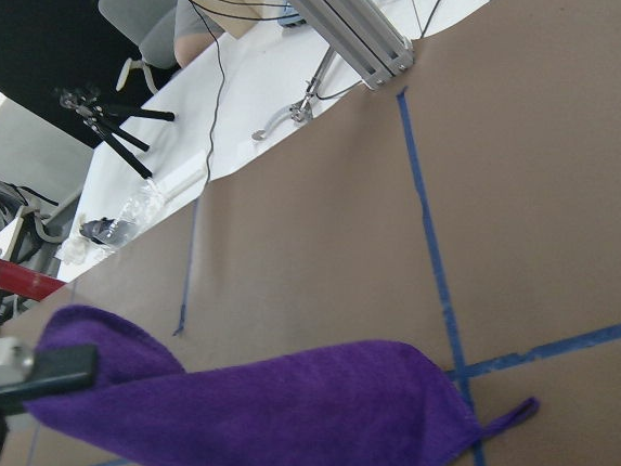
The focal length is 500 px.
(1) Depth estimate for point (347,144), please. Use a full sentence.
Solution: The camera is separated from point (347,144) by 64.0 cm.
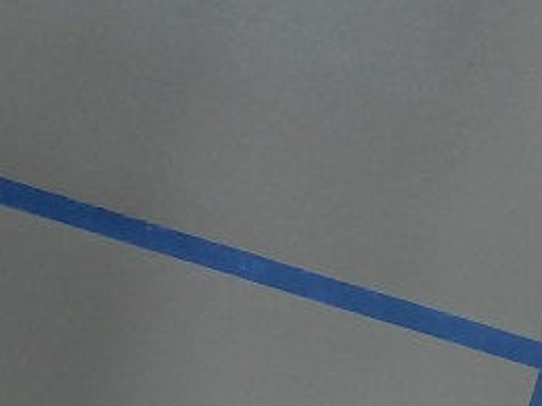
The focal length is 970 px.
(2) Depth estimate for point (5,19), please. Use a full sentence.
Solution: The camera is separated from point (5,19) by 36.2 cm.
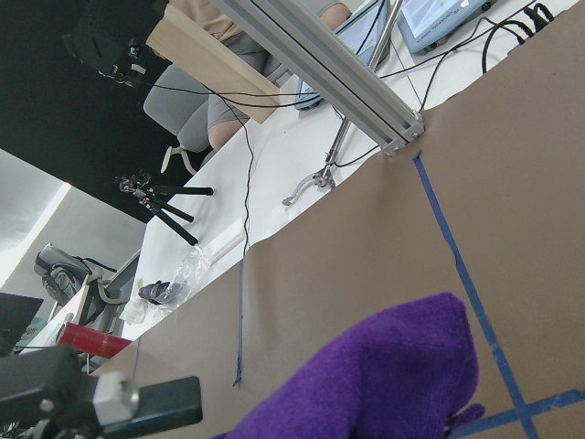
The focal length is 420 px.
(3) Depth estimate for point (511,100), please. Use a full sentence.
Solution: The camera is separated from point (511,100) by 51.7 cm.
